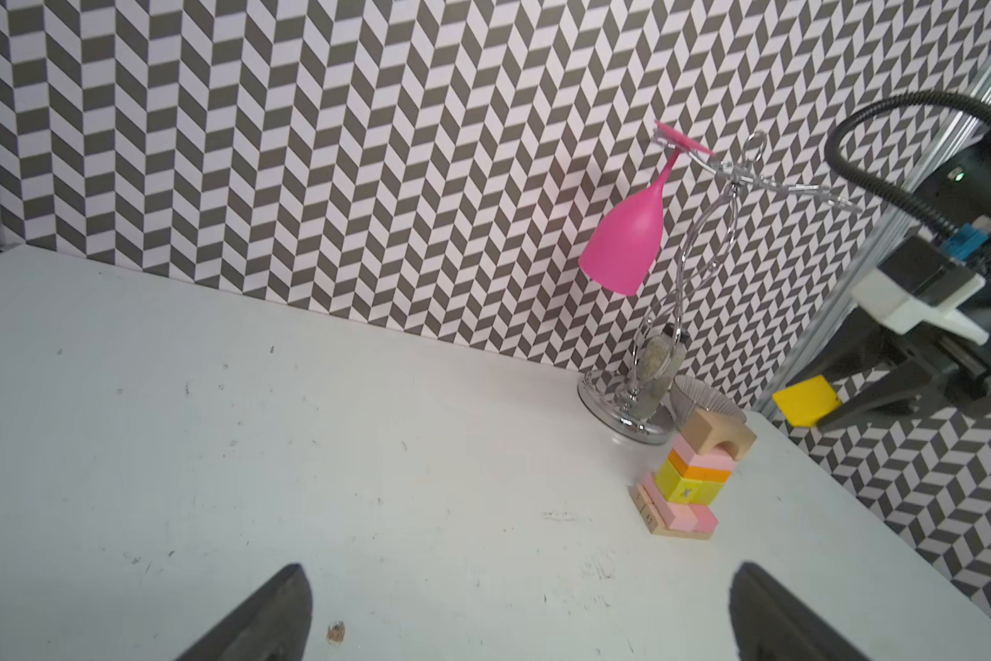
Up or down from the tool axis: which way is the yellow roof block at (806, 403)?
You'd move down.
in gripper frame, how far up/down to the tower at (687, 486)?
Shift 8.6 inches down.
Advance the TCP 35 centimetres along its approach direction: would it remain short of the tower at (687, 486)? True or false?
false
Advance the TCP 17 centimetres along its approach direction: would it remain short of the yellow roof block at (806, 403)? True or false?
true
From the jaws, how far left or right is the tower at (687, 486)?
Looks like 6.9 inches right.
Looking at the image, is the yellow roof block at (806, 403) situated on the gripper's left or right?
Right for the yellow roof block at (806, 403).
